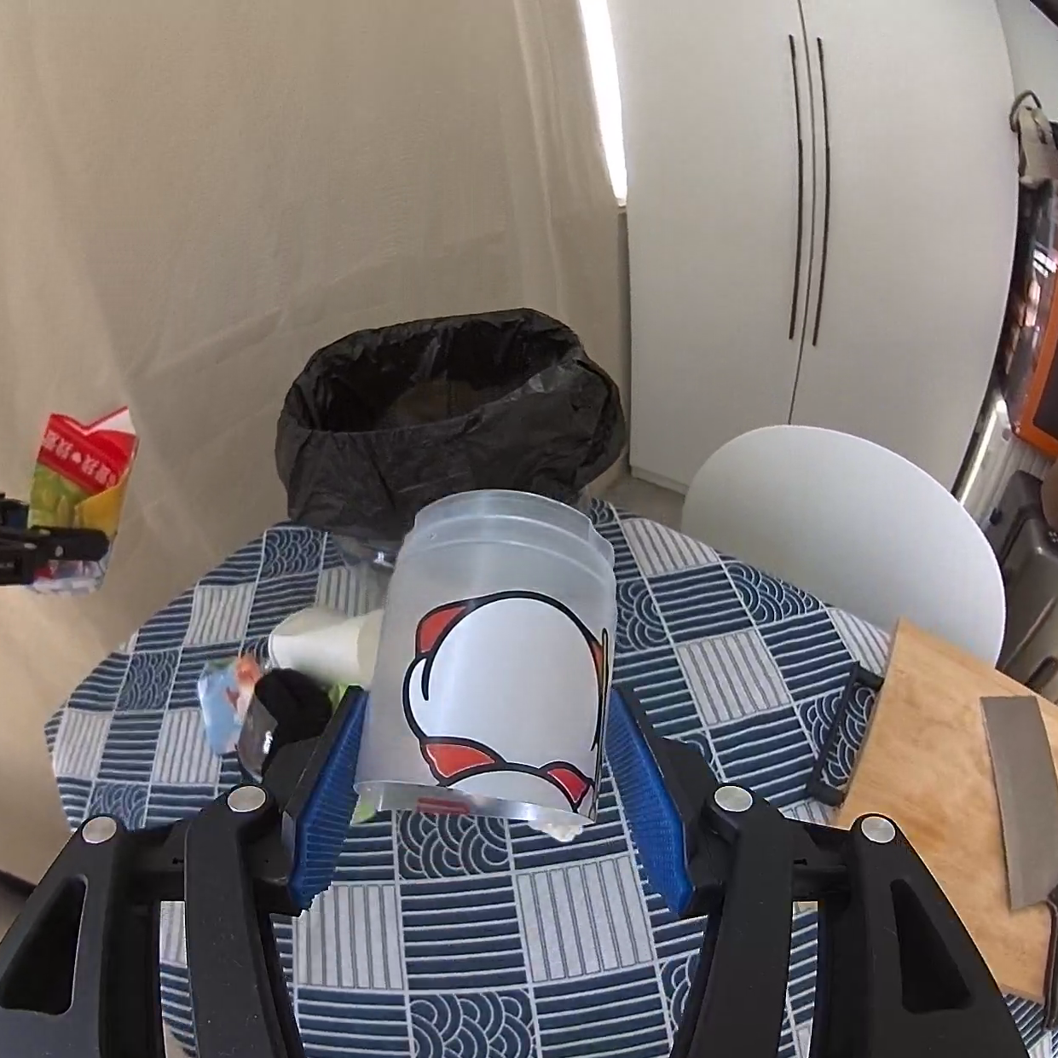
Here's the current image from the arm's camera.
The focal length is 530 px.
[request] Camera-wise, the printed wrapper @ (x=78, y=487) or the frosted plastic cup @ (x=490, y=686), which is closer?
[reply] Should be the frosted plastic cup.
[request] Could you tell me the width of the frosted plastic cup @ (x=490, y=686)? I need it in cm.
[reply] 4.8 cm wide.
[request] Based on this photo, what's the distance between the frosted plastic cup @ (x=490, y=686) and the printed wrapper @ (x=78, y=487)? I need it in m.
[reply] My estimate is 0.287 m.
